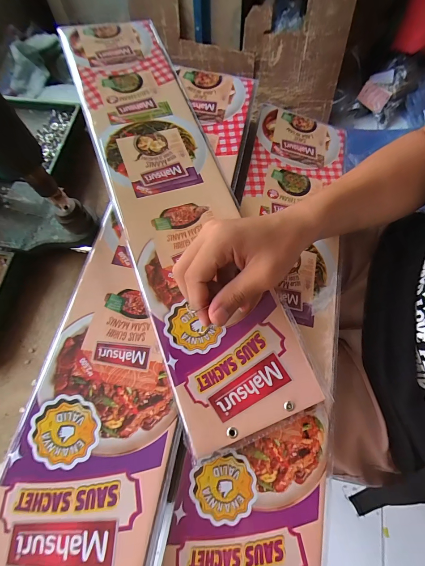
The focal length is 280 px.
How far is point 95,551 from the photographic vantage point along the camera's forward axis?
0.685 feet

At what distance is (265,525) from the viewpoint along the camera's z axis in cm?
23.7

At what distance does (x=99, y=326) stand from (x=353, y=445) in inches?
12.16

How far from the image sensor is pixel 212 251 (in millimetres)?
228

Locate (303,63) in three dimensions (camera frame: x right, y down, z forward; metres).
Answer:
(0.370, -0.898, 1.164)

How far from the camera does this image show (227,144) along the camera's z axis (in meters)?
0.362

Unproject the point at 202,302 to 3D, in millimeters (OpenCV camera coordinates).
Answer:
(-8, 16, 236)

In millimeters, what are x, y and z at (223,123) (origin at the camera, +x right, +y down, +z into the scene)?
(14, -210, 375)

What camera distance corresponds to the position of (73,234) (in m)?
0.307

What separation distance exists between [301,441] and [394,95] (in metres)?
1.598

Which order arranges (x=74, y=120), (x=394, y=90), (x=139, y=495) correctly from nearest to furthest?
1. (x=139, y=495)
2. (x=74, y=120)
3. (x=394, y=90)

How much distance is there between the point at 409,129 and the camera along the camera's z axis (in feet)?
4.259

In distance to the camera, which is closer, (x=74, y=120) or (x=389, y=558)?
(x=74, y=120)

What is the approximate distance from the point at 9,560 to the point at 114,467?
0.291 ft

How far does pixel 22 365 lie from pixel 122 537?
0.610ft

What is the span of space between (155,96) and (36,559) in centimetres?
48.3

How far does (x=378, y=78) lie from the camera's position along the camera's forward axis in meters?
1.267

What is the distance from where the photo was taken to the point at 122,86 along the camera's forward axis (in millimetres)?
380

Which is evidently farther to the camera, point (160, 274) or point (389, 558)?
point (389, 558)

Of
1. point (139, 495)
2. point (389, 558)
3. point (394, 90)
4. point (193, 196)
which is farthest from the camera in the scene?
point (394, 90)

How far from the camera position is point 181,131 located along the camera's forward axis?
0.359 metres

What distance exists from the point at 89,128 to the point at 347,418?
46.8cm

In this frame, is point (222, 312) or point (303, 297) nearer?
point (222, 312)
